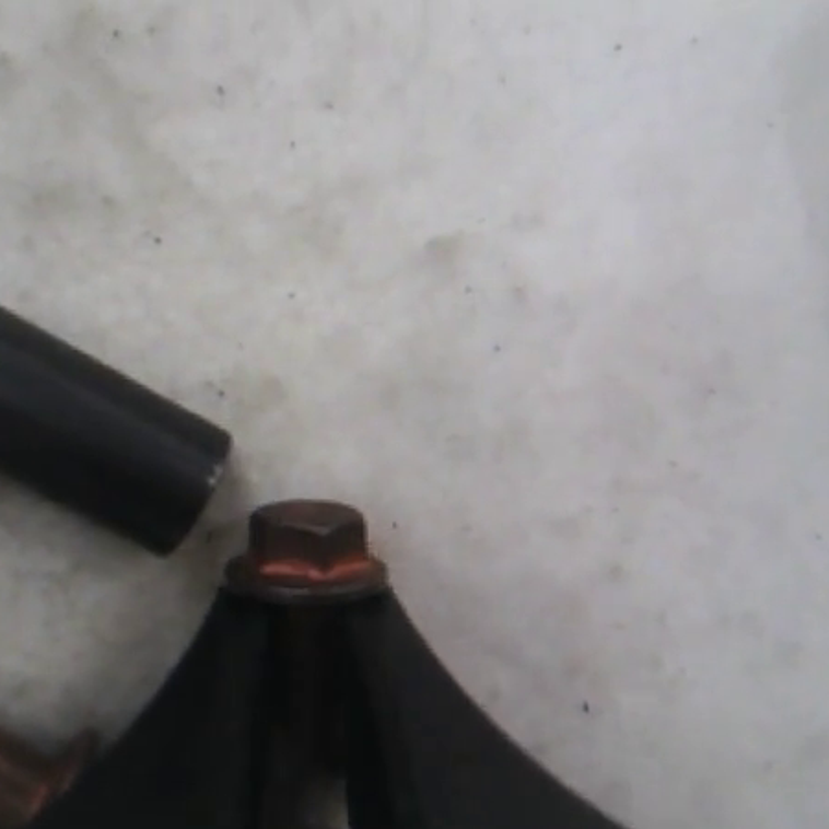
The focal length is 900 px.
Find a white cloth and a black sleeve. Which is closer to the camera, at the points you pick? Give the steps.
White cloth: pixel (599, 242), depth ≈ 13.1 cm
Black sleeve: pixel (69, 452), depth ≈ 10.1 cm
Depths: 10.1 < 13.1
Closer: black sleeve
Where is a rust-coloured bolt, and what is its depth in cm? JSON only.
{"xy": [304, 546], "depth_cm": 10.5}
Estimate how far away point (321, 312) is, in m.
0.123
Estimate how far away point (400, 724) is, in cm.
8.3
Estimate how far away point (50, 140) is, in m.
0.114
